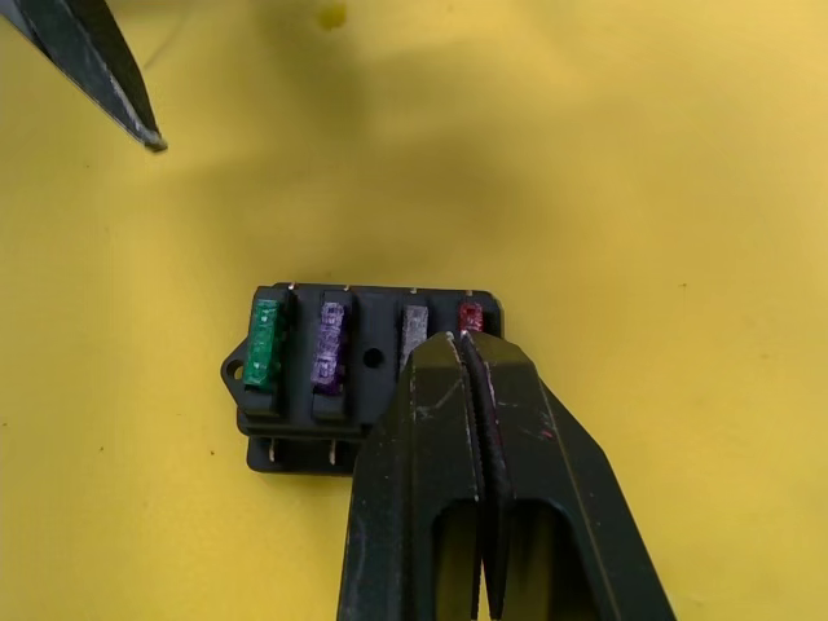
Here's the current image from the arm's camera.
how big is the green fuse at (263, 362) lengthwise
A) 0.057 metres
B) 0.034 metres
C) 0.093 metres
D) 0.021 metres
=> D) 0.021 metres
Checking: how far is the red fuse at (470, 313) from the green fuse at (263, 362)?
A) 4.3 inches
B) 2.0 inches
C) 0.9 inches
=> B) 2.0 inches
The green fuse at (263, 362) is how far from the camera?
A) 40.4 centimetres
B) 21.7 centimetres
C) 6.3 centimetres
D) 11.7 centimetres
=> D) 11.7 centimetres
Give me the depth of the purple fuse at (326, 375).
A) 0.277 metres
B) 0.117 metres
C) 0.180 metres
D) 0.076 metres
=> B) 0.117 metres
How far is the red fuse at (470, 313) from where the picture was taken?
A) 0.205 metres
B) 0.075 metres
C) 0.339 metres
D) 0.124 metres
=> D) 0.124 metres
